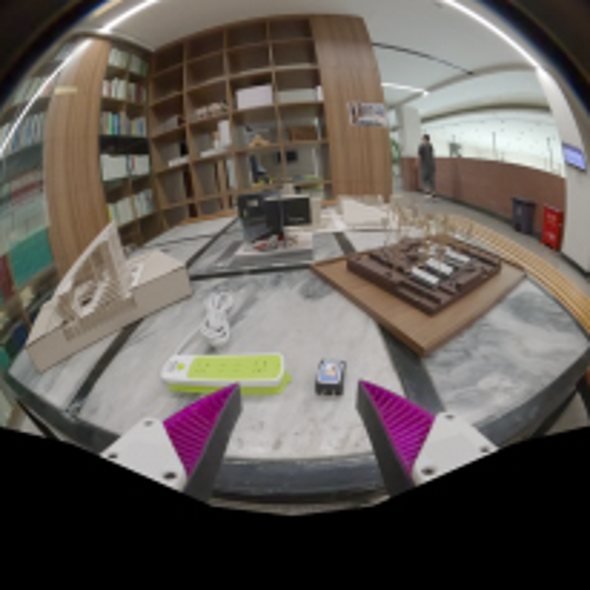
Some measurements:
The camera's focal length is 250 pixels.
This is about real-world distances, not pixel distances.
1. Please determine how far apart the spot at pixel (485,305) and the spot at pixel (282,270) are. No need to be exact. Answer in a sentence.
The Euclidean distance from the spot at pixel (485,305) to the spot at pixel (282,270) measures 56 cm.
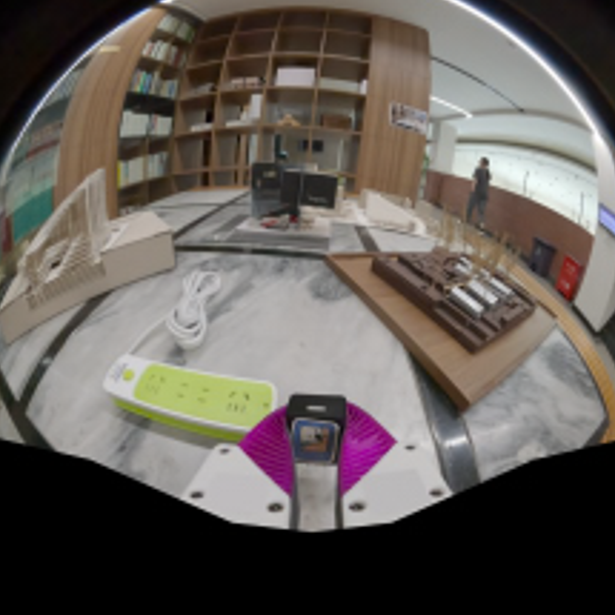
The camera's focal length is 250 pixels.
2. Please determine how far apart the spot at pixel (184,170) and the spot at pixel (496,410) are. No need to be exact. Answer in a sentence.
The Euclidean distance from the spot at pixel (184,170) to the spot at pixel (496,410) measures 365 cm.
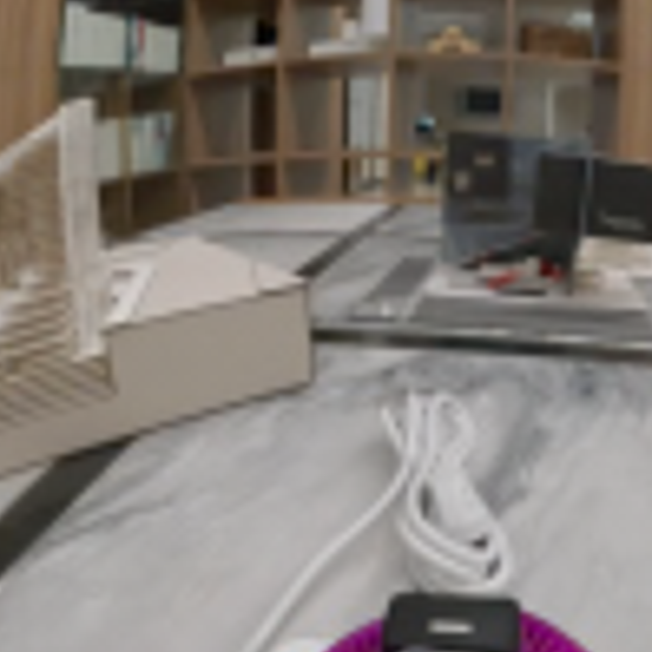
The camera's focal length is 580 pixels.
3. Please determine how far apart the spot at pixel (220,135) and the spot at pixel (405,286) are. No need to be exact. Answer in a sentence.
The Euclidean distance from the spot at pixel (220,135) to the spot at pixel (405,286) measures 291 cm.
